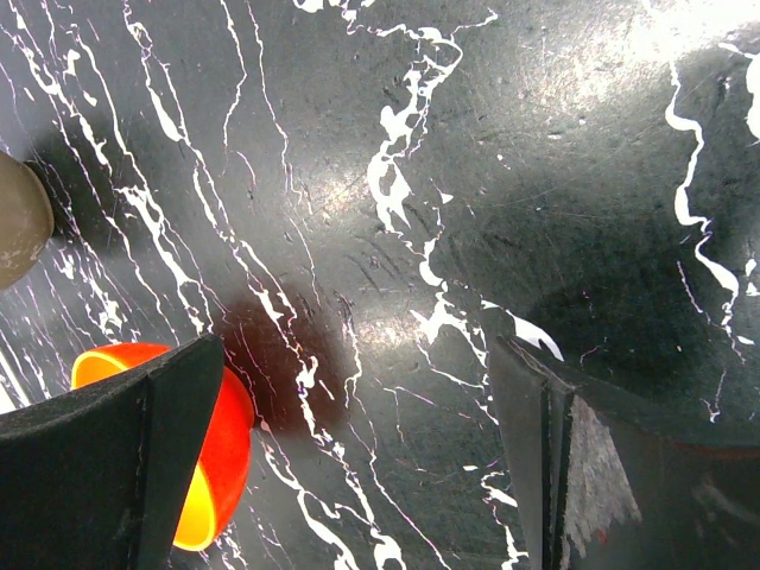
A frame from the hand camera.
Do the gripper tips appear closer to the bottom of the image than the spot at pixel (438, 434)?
no
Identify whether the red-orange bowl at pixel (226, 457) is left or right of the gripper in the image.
left
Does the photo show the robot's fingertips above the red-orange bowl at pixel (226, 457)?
yes
